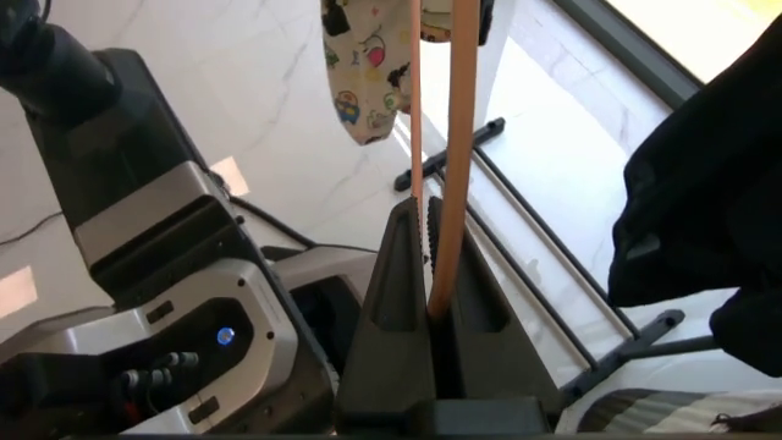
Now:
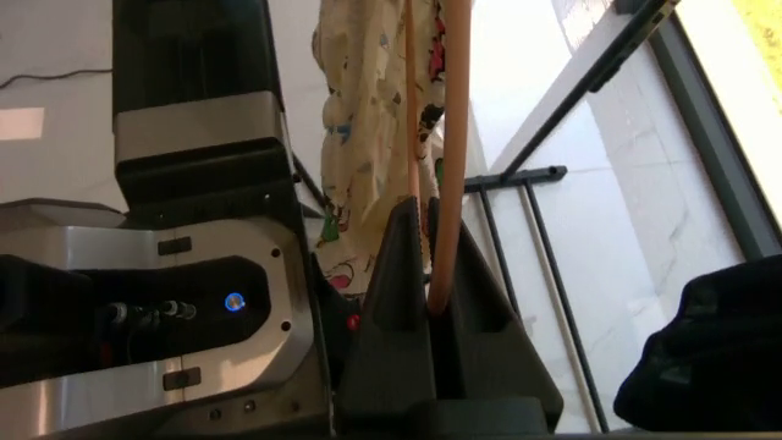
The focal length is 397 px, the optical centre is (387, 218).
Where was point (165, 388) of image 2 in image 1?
[193, 422]
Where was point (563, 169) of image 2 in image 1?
[501, 120]
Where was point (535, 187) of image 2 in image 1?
[484, 147]
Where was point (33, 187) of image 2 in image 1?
hidden
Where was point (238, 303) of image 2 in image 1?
[229, 335]
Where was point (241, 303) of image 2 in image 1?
[231, 334]
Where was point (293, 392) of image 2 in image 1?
[300, 387]
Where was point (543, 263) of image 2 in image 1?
[518, 208]
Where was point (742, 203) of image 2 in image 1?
[668, 81]
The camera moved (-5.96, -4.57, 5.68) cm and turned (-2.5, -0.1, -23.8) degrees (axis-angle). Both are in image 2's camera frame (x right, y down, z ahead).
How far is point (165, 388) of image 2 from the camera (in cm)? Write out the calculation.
Match in image 1: (193, 422)
Lens distortion: small
Corrected for the turn = (193, 422) rotated by (2.5, 0.1, 23.8) degrees = (136, 308)
Shift in y = 308 - 388 = -80 px
Pixels from centre = 308 - 218 = 90 px
Depth = (focal length × move down - pixels from centre × move ahead) / shift = (397 × (-4.57) - 90 × 5.68) / (-80) = (-1814.29 - 511.2) / (-80) = -2325.49 / (-80) = 29.1 cm
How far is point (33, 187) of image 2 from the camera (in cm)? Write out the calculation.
Match in image 1: hidden, so can't triangulate
Depth ≈ 99.6 cm
